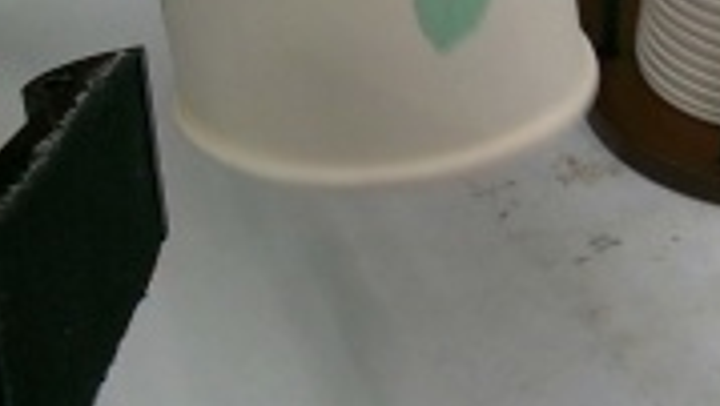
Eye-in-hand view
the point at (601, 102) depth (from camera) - 0.278 m.
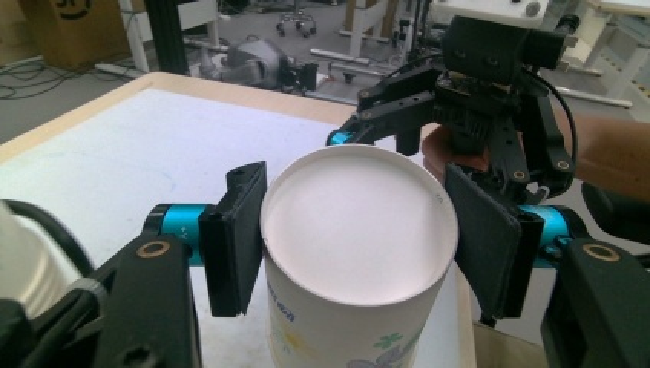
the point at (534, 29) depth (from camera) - 0.160 m.
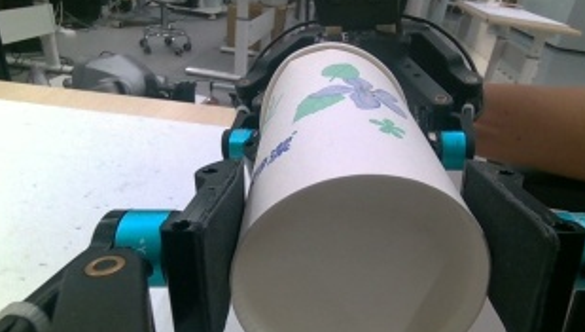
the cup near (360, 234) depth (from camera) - 0.073 m.
